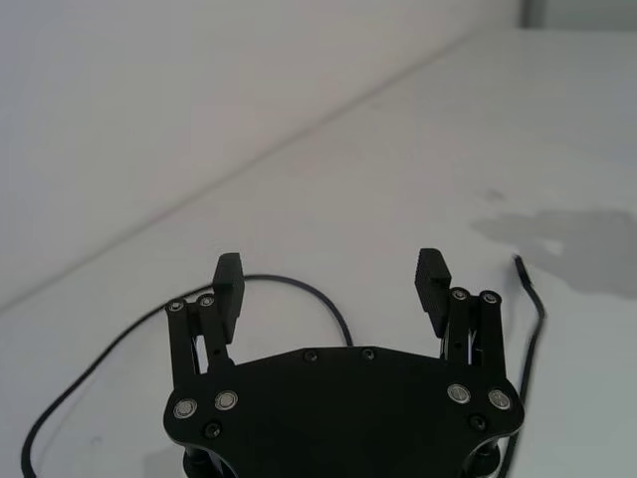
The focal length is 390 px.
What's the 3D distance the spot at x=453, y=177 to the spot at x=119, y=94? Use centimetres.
I get 38.9 cm.
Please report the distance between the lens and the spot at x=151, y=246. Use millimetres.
Around 465 mm.
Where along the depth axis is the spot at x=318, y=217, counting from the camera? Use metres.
That's 0.457 m.
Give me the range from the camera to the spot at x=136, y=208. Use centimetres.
46.3 cm.
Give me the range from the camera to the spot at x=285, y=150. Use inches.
It's 23.2 in away.
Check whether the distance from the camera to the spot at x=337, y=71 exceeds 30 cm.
yes
